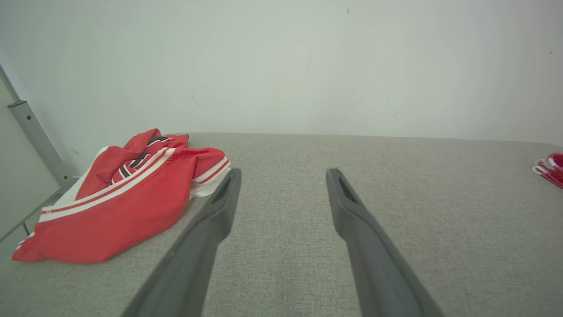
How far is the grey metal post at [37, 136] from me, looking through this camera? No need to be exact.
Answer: Around 60 centimetres
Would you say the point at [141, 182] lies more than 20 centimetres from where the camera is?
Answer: Yes
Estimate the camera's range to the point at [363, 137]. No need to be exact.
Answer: Around 45 centimetres
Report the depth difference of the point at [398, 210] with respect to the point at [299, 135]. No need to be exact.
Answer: Around -18 centimetres
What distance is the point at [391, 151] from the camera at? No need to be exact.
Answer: Around 39 centimetres
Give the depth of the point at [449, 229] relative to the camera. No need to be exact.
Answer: Around 24 centimetres
